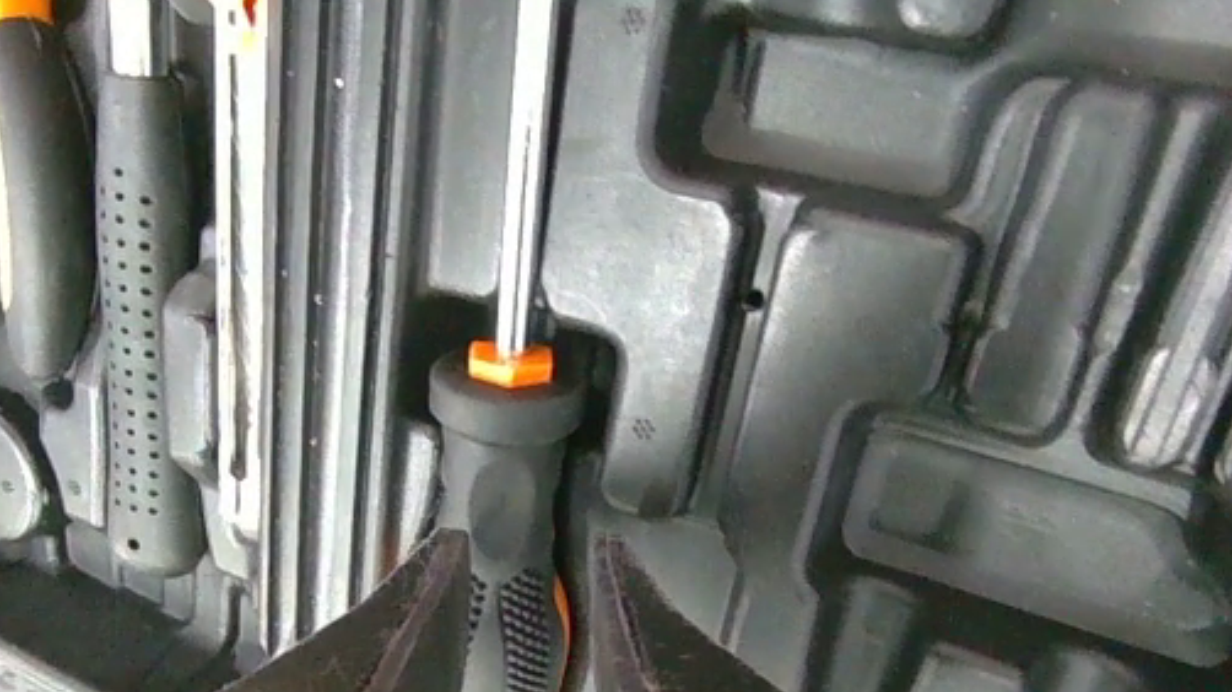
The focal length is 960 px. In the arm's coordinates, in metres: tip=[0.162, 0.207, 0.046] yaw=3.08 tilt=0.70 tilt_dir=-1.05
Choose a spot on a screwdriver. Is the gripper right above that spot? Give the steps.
Screwdriver: pixel (499, 494)
Where the gripper would land: (550, 539)
Gap right in the image ≈ -0.006 m
Gap up in the image ≈ 0.009 m
Image right, in the arm's axes = (cos(yaw), sin(yaw)) = (cos(3.08), sin(3.08)) = (-0.998, 0.062)
Image up, in the arm's axes = (-sin(yaw), cos(yaw)) = (-0.062, -0.998)
Move = gap right × image right + gap up × image up = -0.006 × (-0.998, 0.062) + 0.009 × (-0.062, -0.998) = (0.005, -0.009) m
Goal = tip + move = (0.162, 0.207) + (0.005, -0.009) = (0.167, 0.198) m
Length of the move = √(0.005² + (-0.009)²) = 0.010 m
Lined up (within 0.02 m)? 0.010 < 0.02, so yes
